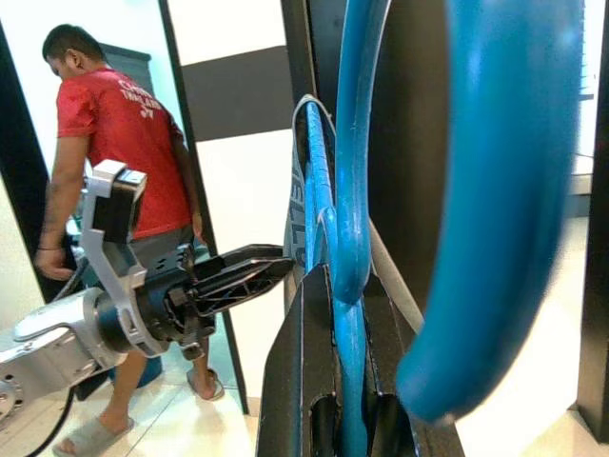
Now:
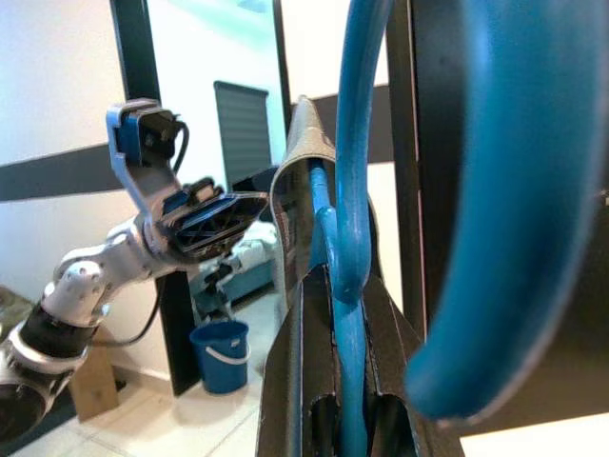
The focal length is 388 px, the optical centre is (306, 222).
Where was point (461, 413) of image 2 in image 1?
on the gripper
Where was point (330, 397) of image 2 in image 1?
on the gripper
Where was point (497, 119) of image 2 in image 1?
on the gripper
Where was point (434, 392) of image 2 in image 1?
on the gripper
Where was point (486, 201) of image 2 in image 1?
on the gripper
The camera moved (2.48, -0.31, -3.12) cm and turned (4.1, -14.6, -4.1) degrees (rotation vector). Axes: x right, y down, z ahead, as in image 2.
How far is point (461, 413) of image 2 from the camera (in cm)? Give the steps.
Match in image 1: it moves with the camera, so can't triangulate
Depth ≈ 5.6 cm
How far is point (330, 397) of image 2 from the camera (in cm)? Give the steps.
Match in image 1: it moves with the camera, so can't triangulate
Depth ≈ 6.2 cm
